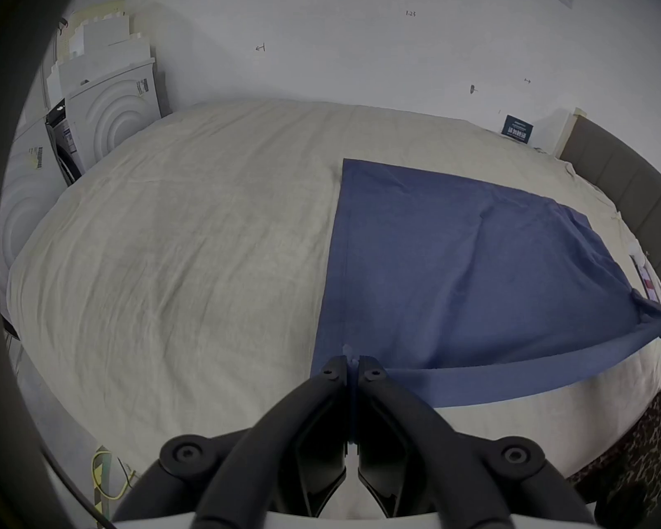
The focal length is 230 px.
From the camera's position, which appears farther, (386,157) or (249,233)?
(386,157)

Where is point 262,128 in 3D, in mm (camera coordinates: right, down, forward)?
(-194, -370, 556)

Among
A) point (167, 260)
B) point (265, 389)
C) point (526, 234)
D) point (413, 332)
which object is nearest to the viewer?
point (265, 389)

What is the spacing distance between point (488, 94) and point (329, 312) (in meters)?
1.181

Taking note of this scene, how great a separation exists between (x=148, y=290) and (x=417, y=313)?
314 millimetres

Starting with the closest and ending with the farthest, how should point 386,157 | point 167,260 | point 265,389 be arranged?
1. point 265,389
2. point 167,260
3. point 386,157

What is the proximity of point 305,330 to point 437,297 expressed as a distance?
0.140m

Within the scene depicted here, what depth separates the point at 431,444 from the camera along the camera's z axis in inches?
1.90

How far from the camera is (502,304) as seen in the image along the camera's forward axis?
0.726 feet

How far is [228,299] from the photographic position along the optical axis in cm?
23.6

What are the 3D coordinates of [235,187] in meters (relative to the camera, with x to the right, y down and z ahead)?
(-0.160, -0.126, 0.359)

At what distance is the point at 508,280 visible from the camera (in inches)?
9.51

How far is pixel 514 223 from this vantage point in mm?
312

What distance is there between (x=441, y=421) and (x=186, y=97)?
5.032 feet

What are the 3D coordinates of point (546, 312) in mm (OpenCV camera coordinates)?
(277, 67, 211)

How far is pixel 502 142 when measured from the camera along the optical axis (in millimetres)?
674

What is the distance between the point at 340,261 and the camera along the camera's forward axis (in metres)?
0.267

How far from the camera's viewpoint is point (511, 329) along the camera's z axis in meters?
0.200

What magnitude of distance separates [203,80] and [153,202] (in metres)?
1.025

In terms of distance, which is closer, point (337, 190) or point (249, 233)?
point (249, 233)

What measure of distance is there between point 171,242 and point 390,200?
325 millimetres

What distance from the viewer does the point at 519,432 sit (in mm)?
137

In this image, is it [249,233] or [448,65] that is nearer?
[249,233]
